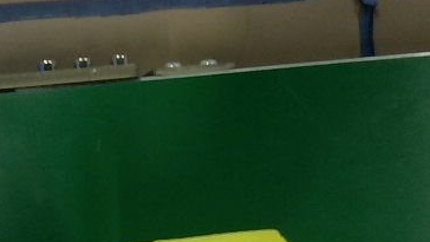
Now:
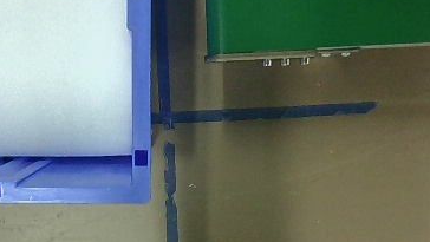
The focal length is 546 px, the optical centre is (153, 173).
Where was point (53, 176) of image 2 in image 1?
out of view
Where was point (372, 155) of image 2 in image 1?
out of view
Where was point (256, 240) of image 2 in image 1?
out of view
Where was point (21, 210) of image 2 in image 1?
out of view
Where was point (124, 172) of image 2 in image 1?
out of view
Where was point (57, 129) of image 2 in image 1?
out of view
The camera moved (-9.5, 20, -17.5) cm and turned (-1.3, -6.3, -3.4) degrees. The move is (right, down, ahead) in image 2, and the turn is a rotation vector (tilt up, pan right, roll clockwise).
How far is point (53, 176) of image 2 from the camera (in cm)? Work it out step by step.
Match in image 1: out of view, so can't triangulate
Estimated depth ≈ 39.2 cm
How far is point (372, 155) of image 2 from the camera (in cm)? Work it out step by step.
Match in image 1: out of view, so can't triangulate
Estimated depth ≈ 48.7 cm
